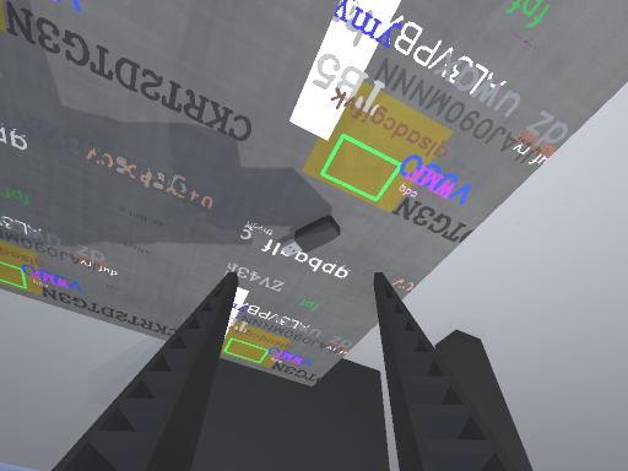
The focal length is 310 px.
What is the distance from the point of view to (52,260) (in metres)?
0.238

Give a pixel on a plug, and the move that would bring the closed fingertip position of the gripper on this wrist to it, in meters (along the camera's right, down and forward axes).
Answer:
(313, 236), offset (0.004, -0.020, 0.042)

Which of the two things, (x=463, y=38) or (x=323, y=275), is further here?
(x=323, y=275)

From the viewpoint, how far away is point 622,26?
0.413ft

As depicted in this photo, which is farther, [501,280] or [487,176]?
[501,280]

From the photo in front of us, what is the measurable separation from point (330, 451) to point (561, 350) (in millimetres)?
975

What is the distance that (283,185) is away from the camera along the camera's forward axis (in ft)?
0.600

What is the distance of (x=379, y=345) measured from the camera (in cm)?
129.1

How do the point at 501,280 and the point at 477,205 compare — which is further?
the point at 501,280

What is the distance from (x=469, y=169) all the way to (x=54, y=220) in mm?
268

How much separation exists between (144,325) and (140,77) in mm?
218

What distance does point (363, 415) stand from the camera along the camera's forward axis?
121.9 cm

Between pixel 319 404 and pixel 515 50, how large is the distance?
1.265 m

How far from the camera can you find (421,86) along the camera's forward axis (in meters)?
0.145

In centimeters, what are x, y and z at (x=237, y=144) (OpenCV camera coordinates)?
(-4.2, -5.0, 16.9)

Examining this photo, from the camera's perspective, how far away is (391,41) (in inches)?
5.31

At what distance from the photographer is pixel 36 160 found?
18.5 centimetres

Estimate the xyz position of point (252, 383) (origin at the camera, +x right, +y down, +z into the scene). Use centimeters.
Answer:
(-22.4, 53.4, 111.7)
